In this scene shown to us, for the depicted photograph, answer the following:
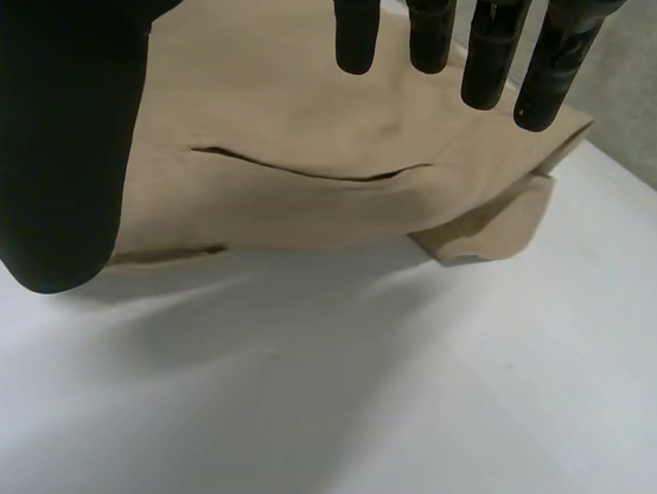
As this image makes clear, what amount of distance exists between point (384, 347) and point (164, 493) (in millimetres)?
161

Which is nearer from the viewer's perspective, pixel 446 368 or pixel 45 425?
pixel 45 425

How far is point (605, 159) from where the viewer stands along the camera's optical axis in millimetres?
603

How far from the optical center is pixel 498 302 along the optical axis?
1.239 ft

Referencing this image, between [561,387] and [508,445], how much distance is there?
70 millimetres

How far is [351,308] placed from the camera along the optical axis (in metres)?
0.34

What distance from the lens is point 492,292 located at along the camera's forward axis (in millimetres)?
382

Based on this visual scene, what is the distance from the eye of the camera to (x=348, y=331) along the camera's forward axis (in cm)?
33.1

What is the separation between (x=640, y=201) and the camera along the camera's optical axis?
540 mm

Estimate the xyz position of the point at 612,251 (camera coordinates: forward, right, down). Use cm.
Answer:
(45.3, 28.1, 0.4)

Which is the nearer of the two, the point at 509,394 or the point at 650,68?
the point at 509,394

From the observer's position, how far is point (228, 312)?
0.32 metres

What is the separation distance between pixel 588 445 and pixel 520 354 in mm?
73

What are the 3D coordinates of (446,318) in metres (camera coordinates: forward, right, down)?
(0.356, 0.090, 0.054)

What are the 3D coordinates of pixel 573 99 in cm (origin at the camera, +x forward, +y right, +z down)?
(63.4, 34.1, -20.6)

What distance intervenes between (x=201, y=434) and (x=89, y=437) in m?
0.06

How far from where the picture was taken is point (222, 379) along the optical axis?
0.29 m

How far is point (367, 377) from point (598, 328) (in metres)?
0.21

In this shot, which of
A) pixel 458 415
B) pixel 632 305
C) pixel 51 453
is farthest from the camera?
pixel 632 305

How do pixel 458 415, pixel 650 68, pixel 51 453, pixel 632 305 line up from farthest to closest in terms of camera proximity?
pixel 650 68
pixel 632 305
pixel 458 415
pixel 51 453

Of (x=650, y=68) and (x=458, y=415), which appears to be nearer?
(x=458, y=415)

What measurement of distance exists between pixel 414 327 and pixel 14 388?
25.2cm

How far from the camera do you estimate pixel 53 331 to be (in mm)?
286
